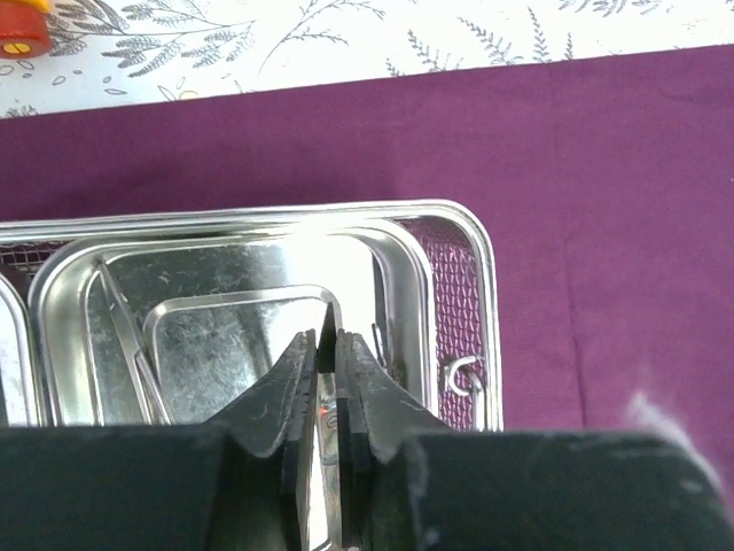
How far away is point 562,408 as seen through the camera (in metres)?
0.30

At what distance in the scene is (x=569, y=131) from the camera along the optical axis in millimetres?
286

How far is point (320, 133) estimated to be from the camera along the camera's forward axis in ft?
0.81

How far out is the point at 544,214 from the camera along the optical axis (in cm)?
28.5

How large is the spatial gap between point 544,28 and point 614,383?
21.2cm

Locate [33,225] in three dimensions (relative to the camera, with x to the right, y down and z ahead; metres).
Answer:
(-0.108, -0.016, 0.153)

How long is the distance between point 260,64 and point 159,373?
0.16 meters

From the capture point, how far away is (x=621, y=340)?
1.007 ft

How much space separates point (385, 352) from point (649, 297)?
6.83 inches

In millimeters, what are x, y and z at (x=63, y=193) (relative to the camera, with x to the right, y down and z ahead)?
(-138, -37, 216)

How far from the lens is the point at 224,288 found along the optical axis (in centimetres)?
23.6

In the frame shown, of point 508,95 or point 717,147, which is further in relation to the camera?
point 717,147

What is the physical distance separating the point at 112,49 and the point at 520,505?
25.4 centimetres

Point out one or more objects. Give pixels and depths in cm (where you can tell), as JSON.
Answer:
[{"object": "thin shiny steel instrument", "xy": [330, 408]}, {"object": "orange toy car", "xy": [9, 25], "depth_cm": 18.6}]

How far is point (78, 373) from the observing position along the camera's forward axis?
0.699ft

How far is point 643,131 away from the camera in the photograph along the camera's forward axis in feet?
0.98

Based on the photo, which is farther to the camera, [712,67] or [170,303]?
[712,67]

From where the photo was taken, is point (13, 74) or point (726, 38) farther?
point (726, 38)
